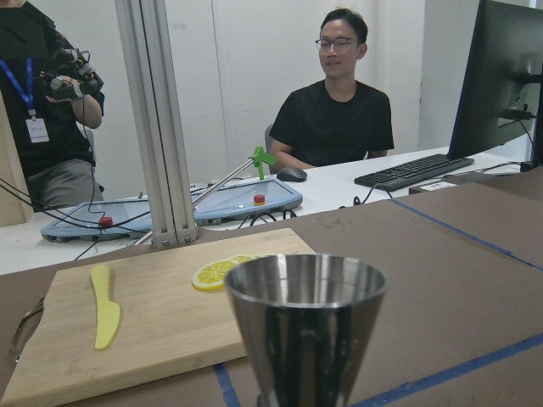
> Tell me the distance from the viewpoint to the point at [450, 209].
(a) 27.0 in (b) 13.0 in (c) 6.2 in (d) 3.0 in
a
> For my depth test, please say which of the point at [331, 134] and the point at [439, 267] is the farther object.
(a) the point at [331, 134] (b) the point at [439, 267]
a
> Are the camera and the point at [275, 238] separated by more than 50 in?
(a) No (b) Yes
a
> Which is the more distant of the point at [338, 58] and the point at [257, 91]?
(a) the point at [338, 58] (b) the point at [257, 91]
b
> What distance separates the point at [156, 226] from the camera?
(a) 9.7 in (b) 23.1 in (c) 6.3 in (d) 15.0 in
b
